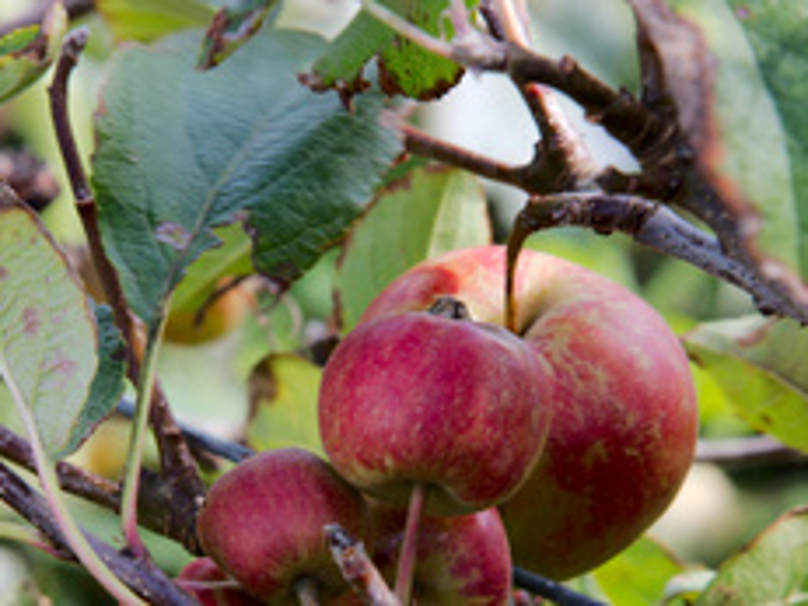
[request] What is the longest dimension of the red apple seen at (585, 401) (mm)? A rough figure will do. Answer in JSON.
[reply] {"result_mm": 66}
[request] Please identify which of the cluster of red apple seen at (431, 478) and the red apple seen at (585, 401) is nearest the camera. Answer in JSON.
[reply] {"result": "cluster of red apple"}
[request] How far is the red apple seen at (585, 401) away from the cluster of red apple seen at (431, 478) (mm)? A rough figure will do. Answer in JSON.
[reply] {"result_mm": 81}
[request] Depth estimate for the green leaf seen at (1, 278), please. Give it in mm. A rough figure will do. Answer in JSON.
[reply] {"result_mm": 455}
